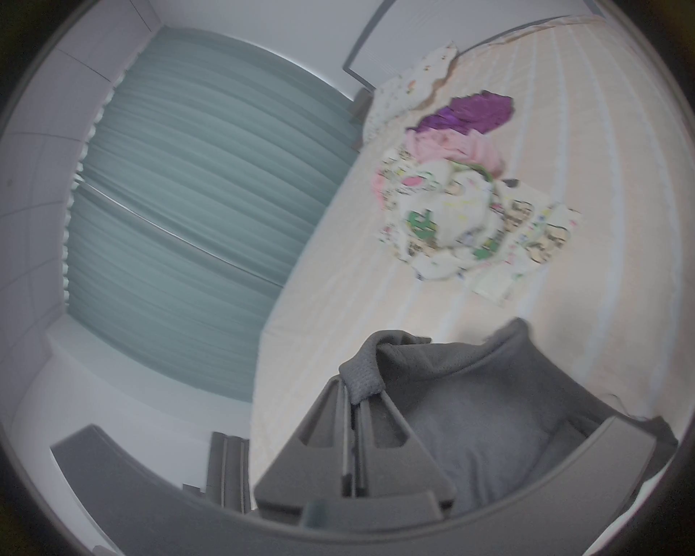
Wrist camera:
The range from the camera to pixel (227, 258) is one thousand three hundred sixty-four millimetres.
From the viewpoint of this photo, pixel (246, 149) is one thousand one hundred thirty-three millimetres away.
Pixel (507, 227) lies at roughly one hundred eighty-four millimetres from the camera.
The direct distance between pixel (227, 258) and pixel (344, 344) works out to one thousand four hundred seventeen millimetres.
